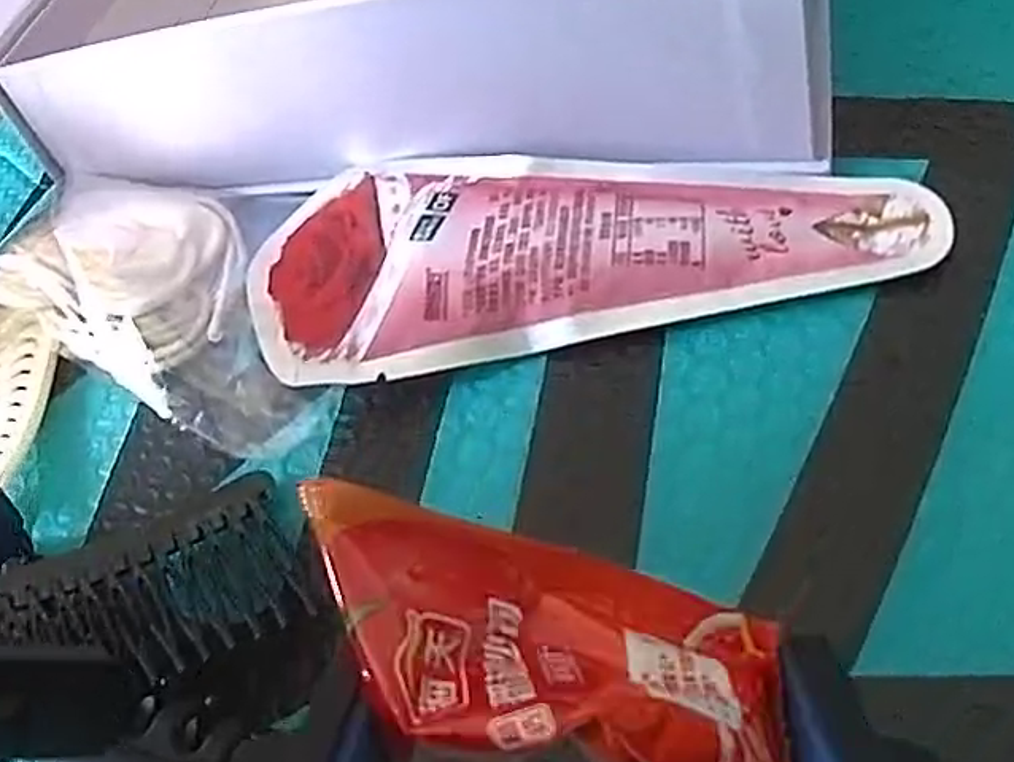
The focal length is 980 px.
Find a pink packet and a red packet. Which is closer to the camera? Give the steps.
Pink packet: at (469, 263), depth ≈ 20.0 cm
Red packet: at (495, 643), depth ≈ 10.0 cm
Comparison: 10.0 < 20.0
Closer to the camera: red packet
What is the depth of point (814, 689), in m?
0.10
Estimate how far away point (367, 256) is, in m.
0.20
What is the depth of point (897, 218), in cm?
19.2
